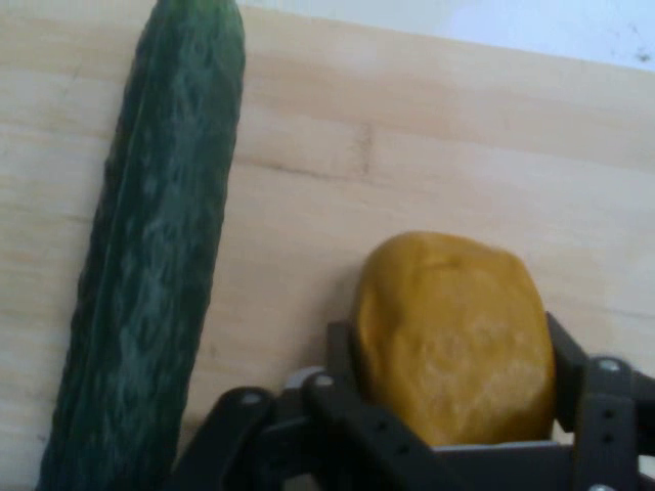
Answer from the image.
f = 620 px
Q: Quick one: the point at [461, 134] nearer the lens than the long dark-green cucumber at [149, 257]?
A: No.
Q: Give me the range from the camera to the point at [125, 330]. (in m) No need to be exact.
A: Estimated at 0.16 m.
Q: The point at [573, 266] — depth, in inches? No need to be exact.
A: About 9 in.
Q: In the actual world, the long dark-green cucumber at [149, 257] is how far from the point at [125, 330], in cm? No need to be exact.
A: About 2 cm, straight-line.
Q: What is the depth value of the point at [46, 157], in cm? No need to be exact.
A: I'd estimate 22 cm.
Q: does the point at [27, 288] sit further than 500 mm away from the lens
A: No.
